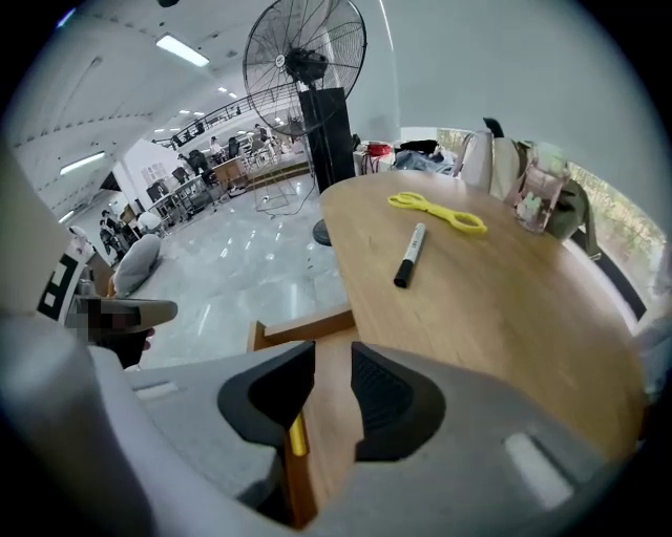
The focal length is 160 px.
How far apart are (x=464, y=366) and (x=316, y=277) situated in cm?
77.0

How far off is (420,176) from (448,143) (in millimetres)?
523

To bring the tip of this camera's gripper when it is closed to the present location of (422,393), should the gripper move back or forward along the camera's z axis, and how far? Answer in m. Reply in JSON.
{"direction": "back", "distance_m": 0.060}

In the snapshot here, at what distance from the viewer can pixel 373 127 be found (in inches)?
50.67

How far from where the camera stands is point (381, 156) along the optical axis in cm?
112.2

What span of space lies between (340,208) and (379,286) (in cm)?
25.7

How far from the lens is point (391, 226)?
0.287 m

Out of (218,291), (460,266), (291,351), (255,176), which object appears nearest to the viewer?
(291,351)

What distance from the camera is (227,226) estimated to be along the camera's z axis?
5.684 ft

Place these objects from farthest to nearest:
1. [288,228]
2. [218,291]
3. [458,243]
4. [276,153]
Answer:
[276,153], [288,228], [218,291], [458,243]

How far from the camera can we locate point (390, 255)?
23.1 cm

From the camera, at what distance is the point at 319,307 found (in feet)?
2.318

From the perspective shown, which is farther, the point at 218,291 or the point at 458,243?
the point at 218,291

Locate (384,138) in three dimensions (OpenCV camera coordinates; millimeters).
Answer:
(486, -1152, 1196)

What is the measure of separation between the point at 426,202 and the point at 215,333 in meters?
1.028

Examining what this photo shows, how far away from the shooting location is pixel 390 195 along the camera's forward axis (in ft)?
1.292

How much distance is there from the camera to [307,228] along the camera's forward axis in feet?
4.144

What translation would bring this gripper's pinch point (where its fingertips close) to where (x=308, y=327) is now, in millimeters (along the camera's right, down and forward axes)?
(-31, 49, 134)

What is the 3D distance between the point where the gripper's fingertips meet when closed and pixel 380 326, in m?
0.078

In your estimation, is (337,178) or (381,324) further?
(337,178)

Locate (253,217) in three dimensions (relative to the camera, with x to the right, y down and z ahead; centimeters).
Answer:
(-91.5, -54.3, 170.7)

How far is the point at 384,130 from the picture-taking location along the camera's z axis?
1.131 metres

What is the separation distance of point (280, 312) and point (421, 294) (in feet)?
2.242

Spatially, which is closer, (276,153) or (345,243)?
(345,243)

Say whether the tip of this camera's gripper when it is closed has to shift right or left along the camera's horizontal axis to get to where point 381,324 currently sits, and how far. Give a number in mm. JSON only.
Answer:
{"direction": "right", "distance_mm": 60}

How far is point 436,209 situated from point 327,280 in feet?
2.039

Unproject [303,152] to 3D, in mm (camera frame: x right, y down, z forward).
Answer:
(-614, -2452, 3041)
